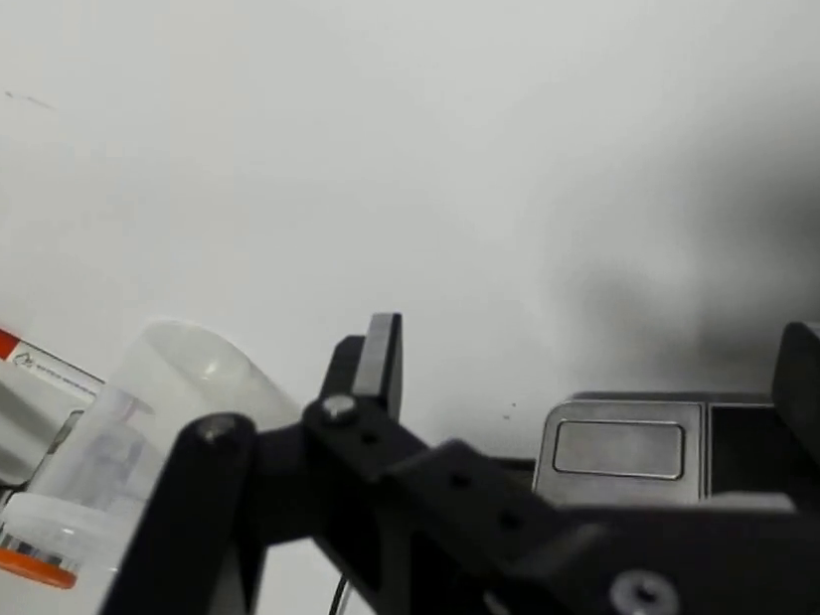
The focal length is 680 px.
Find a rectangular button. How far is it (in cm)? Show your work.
Position in the image: (632, 448)
Endpoints: (555, 446), (681, 451)
Size in pixels = √((681 − 555)² + (451 − 446)²) = 126 px
Physical size ≈ 5.8 cm
Distance from the camera = focal length × physical size ÷ size in pixels = 680 × 5.8 ÷ 126 = 31.3 cm
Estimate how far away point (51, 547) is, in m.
0.36
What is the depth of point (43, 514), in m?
0.34
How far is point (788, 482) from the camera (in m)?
0.29
